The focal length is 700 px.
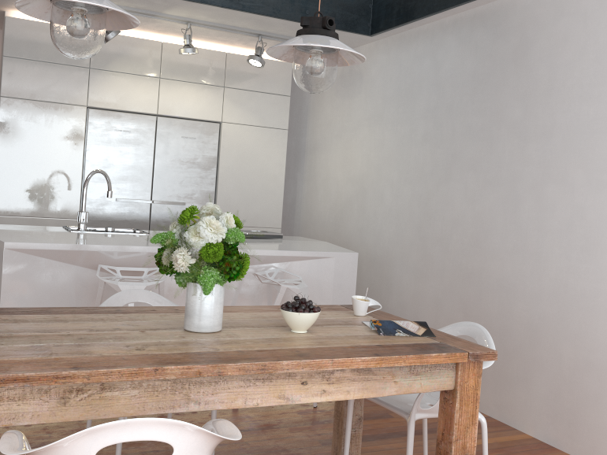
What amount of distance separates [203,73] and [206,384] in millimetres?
4463

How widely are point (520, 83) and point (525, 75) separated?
55 millimetres

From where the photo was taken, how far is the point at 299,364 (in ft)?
6.86

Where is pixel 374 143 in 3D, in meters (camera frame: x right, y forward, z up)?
(0.56, 5.49, 0.66)

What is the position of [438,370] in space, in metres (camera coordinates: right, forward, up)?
(0.46, 2.37, -0.48)

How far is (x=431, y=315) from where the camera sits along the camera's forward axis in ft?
15.4

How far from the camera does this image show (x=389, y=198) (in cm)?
524

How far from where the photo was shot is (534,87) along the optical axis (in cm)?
387

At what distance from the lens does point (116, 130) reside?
5.82 metres

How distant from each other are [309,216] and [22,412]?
480 cm

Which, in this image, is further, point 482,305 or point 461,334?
point 482,305

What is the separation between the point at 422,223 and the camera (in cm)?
483

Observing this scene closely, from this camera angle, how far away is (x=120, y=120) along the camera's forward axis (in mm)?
5833

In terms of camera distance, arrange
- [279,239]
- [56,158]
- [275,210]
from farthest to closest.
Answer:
[275,210], [56,158], [279,239]

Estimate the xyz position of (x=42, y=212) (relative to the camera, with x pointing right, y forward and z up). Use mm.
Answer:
(-2061, 5634, 124)

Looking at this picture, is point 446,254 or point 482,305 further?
point 446,254

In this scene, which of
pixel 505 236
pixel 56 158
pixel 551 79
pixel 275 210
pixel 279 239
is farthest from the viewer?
pixel 275 210

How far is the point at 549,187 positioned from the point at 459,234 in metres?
0.83

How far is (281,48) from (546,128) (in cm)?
184

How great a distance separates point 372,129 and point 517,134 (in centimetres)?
171

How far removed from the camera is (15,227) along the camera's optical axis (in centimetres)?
447

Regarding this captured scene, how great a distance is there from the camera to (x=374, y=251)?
17.8 feet

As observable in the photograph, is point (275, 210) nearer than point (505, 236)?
No
